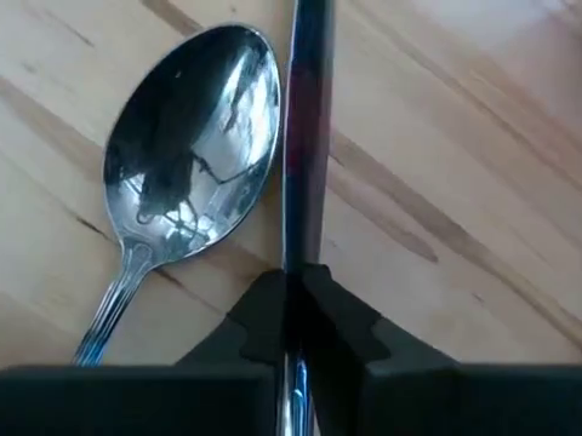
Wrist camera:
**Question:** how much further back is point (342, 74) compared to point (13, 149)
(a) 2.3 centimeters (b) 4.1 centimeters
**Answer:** a

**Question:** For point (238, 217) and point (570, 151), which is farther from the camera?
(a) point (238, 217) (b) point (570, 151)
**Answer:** b

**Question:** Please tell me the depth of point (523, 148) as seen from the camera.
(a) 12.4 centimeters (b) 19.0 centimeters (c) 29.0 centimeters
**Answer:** a

